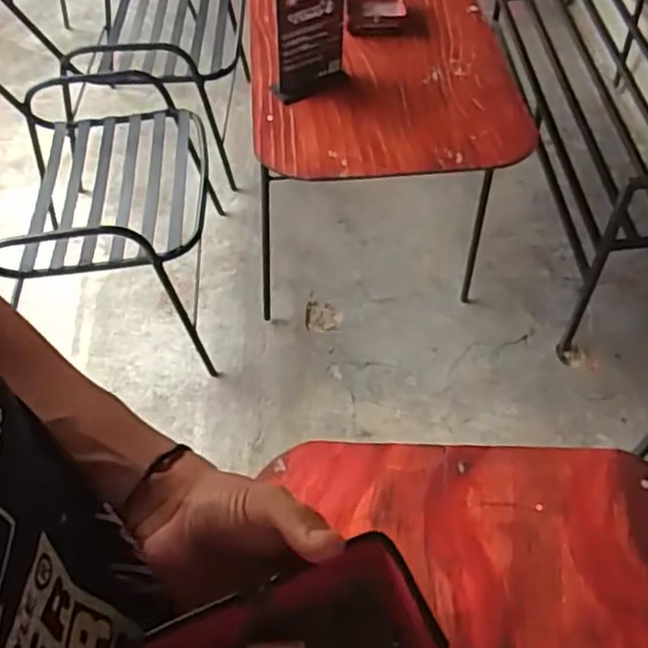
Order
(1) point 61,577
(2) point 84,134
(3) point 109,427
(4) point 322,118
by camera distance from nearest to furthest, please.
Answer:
(1) point 61,577
(3) point 109,427
(4) point 322,118
(2) point 84,134

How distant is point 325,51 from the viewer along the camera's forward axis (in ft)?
4.50

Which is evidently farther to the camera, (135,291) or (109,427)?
(135,291)

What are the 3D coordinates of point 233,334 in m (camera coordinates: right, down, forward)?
(-0.242, 0.020, 1.795)

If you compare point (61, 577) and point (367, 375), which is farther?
point (367, 375)

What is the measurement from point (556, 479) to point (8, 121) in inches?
78.94

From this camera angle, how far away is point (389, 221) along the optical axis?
2.03 meters

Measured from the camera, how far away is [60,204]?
2017 millimetres

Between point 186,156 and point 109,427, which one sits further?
point 186,156

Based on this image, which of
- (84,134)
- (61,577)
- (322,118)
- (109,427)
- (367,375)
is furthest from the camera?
(84,134)

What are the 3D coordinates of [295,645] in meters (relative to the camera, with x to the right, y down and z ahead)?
(-0.014, 0.153, 0.334)

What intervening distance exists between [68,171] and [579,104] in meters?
1.73

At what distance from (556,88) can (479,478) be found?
1.87 metres

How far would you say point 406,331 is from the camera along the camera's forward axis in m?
1.79

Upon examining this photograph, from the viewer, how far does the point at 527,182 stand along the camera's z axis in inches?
79.50

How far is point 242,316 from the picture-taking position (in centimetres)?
181.8

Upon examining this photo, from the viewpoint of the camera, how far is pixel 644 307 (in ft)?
6.25

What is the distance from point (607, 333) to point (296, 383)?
2.832 feet

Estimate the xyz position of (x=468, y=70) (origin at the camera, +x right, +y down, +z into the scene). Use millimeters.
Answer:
(313, -557, 1464)

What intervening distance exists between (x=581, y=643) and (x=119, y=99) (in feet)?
6.94

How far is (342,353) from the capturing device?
1.75 meters

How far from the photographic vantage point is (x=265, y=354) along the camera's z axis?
5.820 feet

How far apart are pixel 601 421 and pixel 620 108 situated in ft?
4.02
